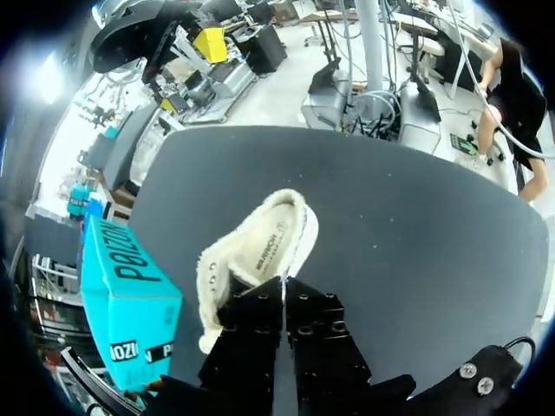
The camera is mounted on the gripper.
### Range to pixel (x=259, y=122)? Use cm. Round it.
139 centimetres

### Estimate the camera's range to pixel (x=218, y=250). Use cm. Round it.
19 centimetres

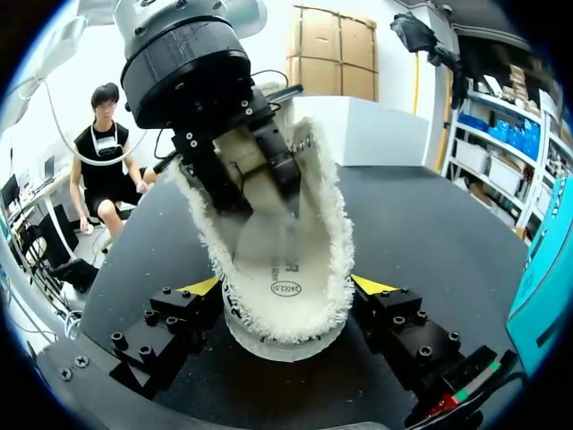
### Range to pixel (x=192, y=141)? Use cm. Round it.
12 centimetres

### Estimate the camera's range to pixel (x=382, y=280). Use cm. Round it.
13 centimetres

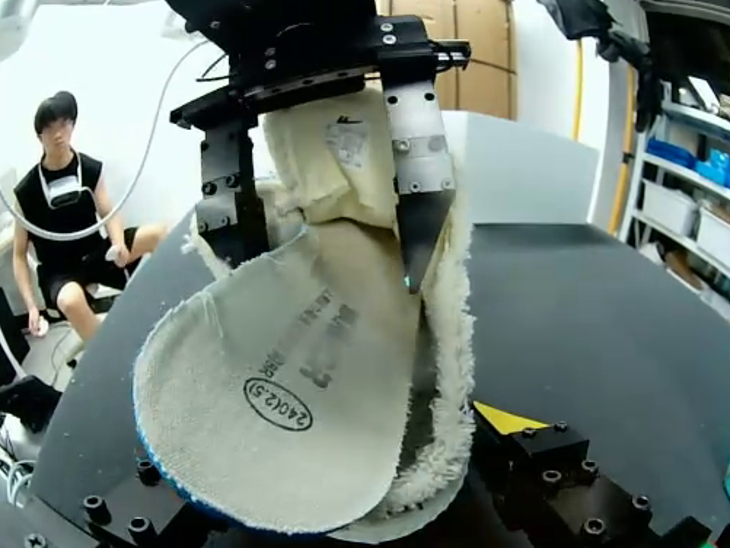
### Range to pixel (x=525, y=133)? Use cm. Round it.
33 centimetres

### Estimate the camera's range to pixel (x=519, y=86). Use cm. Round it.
135 centimetres

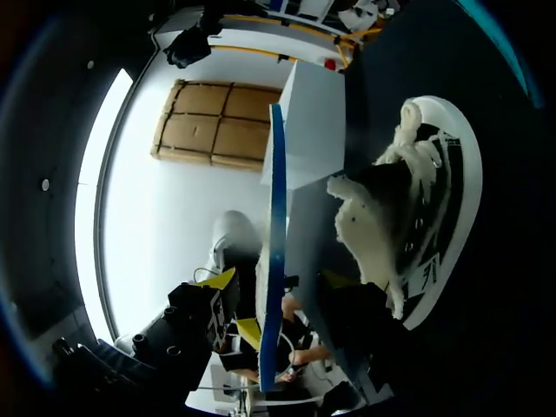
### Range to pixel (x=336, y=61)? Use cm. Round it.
155 centimetres

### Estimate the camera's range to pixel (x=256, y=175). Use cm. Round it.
154 centimetres

